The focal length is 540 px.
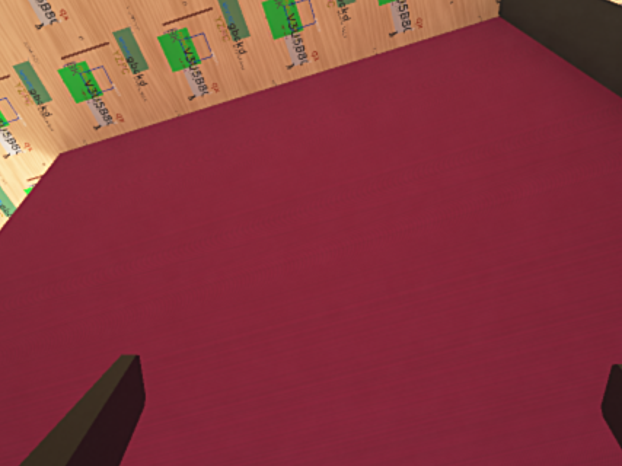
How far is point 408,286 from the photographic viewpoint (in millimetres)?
390

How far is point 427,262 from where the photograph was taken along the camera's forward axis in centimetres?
40.4

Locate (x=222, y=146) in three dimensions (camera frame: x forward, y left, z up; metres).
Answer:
(0.712, 0.116, 0.115)

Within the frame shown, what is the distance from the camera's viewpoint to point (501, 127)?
0.534 m

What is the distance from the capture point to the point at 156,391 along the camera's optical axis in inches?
15.04

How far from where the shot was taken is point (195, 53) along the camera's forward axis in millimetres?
816

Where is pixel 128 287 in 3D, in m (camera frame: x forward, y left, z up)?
(0.502, 0.168, -0.050)

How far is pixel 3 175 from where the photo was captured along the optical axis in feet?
3.001

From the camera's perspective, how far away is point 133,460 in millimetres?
338

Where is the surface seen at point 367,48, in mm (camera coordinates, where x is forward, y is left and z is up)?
(822, -88, 283)

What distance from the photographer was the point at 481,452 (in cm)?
27.5

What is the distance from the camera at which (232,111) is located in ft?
2.663
